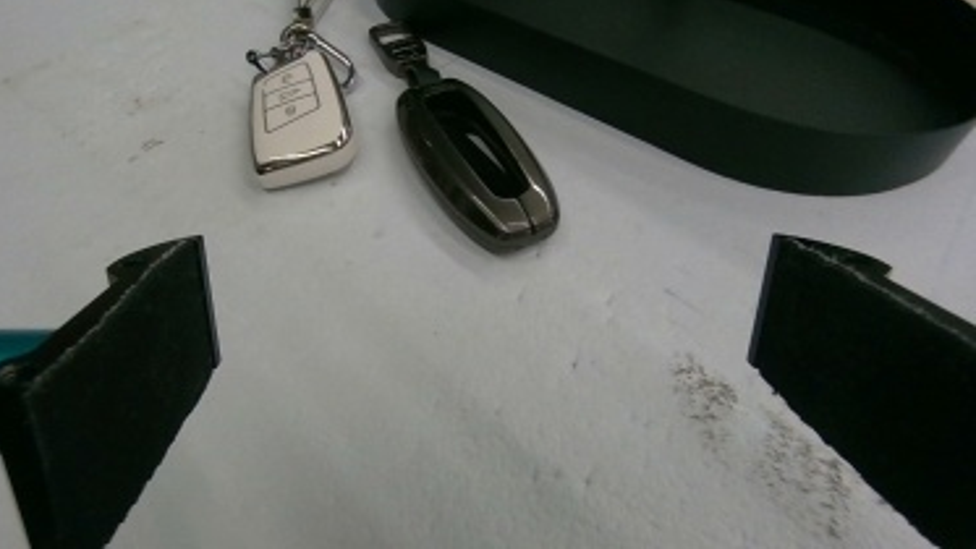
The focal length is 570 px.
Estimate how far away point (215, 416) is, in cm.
15.6
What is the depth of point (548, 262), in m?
0.19
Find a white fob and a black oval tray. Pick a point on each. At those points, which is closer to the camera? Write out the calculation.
White fob: pixel (304, 145), depth ≈ 21.2 cm
Black oval tray: pixel (770, 53), depth ≈ 27.1 cm
Depths: 21.2 < 27.1
Closer to the camera: white fob
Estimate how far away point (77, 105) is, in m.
0.25
